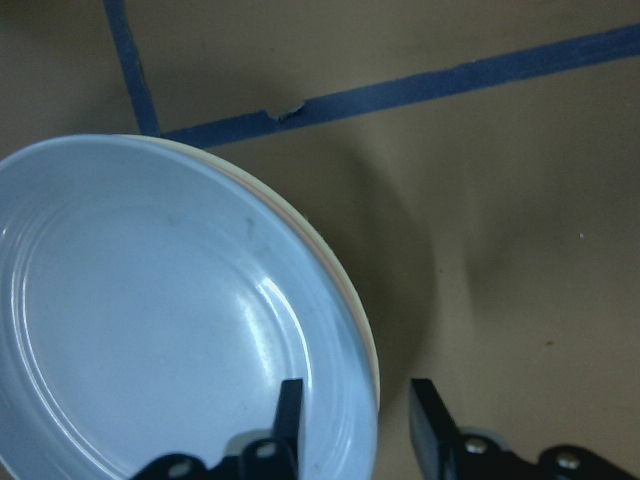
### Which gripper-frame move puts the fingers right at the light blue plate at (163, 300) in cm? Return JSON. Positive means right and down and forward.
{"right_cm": -8.3, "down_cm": -2.5, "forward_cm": 5.2}

